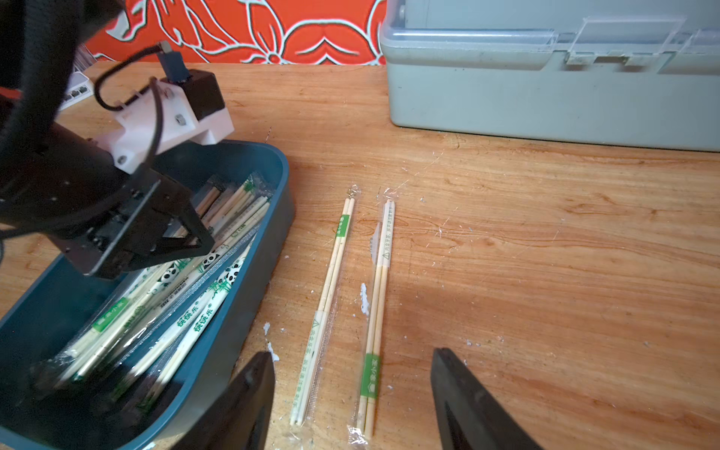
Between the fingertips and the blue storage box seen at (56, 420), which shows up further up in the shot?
The fingertips

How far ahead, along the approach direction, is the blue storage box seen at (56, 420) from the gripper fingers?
Approx. 35 mm

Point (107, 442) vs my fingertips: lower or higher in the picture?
Lower

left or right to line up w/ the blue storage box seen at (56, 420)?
Left

